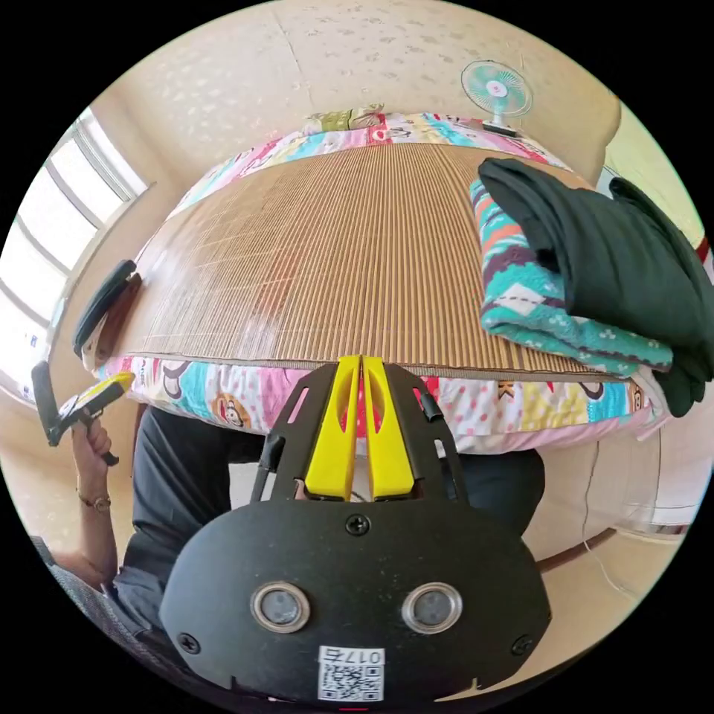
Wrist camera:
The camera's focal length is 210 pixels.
Question: Can you see whether the surface at (468, 227) or the surface at (441, 352) is farther from the camera?
Answer: the surface at (468, 227)

Question: What distance separates the surface at (390, 306) from the surface at (262, 263) (millimetres)?
Answer: approx. 237 mm

Question: the depth at the surface at (390, 306) (millimetres)?
Answer: approx. 238 mm

Question: Any idea how far the surface at (441, 352) is from the surface at (187, 436) (millimetres)?
Answer: approx. 520 mm

Question: Any idea how far the surface at (196, 288) is from the surface at (468, 227) (millimetres)?
Answer: approx. 515 mm

